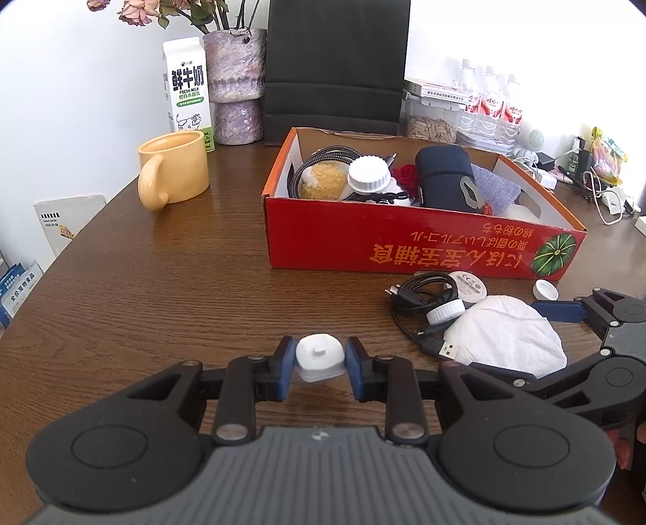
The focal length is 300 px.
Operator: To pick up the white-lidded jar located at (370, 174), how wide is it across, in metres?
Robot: 0.039 metres
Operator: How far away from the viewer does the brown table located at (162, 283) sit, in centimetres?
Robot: 24.6 centimetres
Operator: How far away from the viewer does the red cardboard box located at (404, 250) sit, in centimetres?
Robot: 24.6 centimetres
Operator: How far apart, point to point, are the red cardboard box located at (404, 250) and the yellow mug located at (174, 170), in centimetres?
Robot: 28.8 centimetres
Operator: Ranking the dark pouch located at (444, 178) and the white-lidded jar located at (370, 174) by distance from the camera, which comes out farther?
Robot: The dark pouch
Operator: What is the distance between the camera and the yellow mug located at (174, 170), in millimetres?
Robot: 330 millimetres
